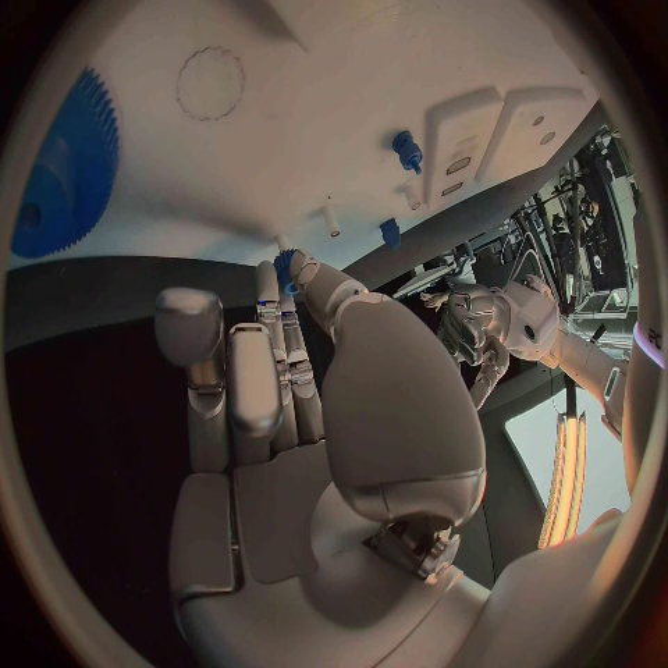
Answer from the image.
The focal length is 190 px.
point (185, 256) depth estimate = 10.1 cm
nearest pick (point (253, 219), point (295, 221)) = Point (253, 219)
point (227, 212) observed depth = 9.0 cm
